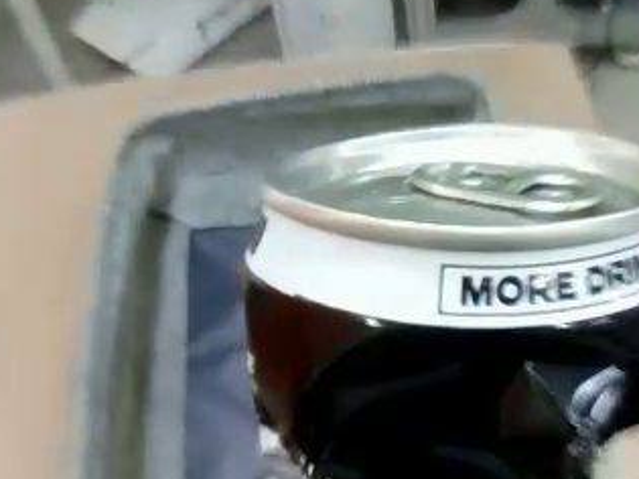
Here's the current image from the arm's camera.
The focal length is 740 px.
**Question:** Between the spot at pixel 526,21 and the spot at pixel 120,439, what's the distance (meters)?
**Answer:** 1.45 m or so.

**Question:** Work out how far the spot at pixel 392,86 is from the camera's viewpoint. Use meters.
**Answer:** Around 0.41 m.

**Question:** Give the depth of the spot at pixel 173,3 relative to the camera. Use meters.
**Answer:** Somewhere near 1.98 m.

